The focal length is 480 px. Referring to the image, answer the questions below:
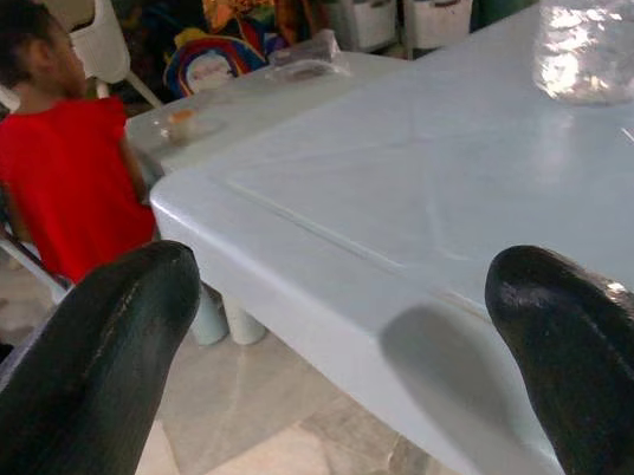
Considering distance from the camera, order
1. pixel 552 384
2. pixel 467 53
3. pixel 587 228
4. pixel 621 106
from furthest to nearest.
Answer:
1. pixel 467 53
2. pixel 621 106
3. pixel 587 228
4. pixel 552 384

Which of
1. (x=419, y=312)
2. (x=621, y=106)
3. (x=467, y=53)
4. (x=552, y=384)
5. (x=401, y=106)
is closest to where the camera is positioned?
(x=552, y=384)

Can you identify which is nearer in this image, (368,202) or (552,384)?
(552,384)

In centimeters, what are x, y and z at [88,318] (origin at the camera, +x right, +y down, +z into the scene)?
(-3.1, 1.1, 6.6)

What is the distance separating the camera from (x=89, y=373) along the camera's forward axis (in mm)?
60

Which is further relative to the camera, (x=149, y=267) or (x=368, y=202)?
(x=368, y=202)

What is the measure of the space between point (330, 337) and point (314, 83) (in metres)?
1.071

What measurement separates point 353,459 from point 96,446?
2.899 ft

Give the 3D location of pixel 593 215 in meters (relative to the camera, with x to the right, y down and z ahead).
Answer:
(0.116, -0.009, 0.200)

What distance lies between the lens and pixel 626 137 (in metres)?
0.254

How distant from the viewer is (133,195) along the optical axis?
912 mm

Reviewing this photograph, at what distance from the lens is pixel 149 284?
78mm

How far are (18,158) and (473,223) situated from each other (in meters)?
0.856

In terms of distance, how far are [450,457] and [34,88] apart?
925 millimetres

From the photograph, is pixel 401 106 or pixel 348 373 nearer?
pixel 348 373

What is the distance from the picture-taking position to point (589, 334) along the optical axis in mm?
68

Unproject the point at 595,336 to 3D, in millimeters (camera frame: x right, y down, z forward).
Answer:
(39, 14, 67)

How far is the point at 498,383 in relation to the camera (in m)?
0.136

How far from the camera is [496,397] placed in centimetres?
13.2

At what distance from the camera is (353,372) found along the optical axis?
17.0cm

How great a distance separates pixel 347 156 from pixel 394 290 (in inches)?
4.77

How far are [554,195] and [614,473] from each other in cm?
17.3

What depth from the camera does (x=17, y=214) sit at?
2.803 ft
